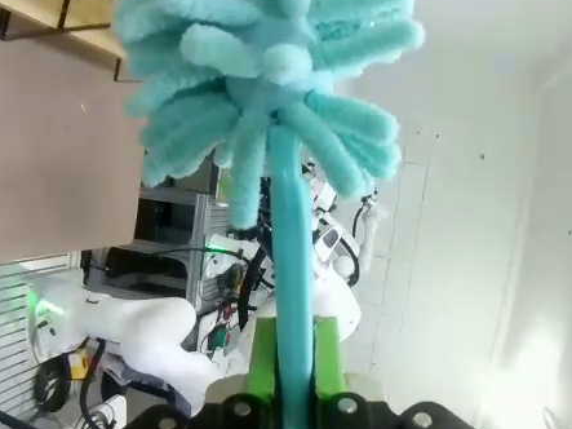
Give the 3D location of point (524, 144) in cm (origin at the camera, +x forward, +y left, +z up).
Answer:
(281.7, -158.1, 47.4)

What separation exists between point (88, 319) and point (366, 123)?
109.1 cm

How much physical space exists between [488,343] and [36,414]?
2.755 metres

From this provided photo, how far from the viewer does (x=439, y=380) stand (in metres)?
2.978

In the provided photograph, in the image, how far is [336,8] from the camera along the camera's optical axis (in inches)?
4.34

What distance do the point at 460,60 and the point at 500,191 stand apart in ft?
2.998

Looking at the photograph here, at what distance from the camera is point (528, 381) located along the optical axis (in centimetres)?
209.7

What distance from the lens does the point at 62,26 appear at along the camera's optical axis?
26.56 inches

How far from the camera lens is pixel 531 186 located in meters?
2.841

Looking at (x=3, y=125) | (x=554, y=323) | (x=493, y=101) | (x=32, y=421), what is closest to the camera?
(x=3, y=125)

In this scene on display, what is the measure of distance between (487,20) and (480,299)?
5.807ft

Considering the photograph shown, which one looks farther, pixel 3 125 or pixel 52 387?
pixel 52 387

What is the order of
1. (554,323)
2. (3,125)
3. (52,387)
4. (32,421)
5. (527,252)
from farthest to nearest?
(527,252), (554,323), (52,387), (32,421), (3,125)

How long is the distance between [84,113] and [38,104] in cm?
17.7

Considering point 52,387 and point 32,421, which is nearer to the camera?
point 32,421

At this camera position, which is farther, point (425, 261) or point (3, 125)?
point (425, 261)

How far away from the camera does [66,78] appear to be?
0.945 meters

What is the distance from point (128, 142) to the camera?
1.303 m

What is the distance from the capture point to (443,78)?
289.4 cm

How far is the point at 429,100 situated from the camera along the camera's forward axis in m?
2.888

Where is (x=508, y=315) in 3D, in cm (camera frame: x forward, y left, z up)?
(268.5, -139.9, -63.3)

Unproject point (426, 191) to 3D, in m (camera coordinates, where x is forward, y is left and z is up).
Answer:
(2.984, -0.922, 0.151)

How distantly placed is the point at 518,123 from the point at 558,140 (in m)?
0.347
